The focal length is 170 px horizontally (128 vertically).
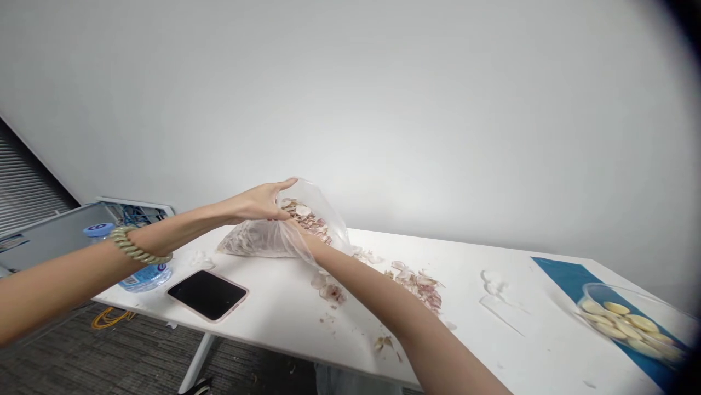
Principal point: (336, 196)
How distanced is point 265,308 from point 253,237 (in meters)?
0.177

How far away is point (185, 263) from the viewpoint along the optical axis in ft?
1.391

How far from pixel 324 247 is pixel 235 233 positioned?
249mm

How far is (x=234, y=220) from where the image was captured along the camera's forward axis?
0.709 ft

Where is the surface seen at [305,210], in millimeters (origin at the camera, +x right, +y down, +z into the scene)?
(-76, 45, 424)

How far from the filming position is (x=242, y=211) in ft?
0.677

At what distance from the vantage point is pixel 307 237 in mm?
326

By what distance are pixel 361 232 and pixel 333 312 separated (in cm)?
31.5

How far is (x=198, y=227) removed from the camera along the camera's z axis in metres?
0.193

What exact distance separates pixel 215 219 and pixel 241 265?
31.1cm

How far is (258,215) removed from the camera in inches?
8.60

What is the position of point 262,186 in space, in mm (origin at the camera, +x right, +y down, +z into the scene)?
(-105, -20, 243)

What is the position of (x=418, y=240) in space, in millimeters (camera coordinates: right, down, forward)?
(266, 188, 557)

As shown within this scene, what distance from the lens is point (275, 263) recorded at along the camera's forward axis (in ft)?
1.405

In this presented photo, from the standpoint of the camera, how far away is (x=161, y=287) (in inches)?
14.28

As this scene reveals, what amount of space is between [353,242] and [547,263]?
540 millimetres

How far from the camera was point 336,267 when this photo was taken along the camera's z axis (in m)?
0.262

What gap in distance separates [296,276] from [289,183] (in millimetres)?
292
